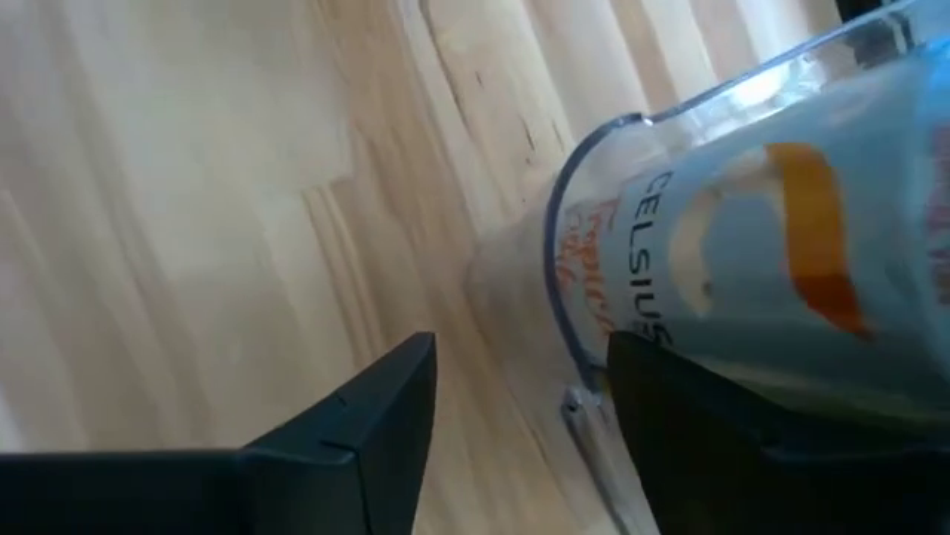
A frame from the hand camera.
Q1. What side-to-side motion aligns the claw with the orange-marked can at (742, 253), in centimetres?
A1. That's 3.2 centimetres right.

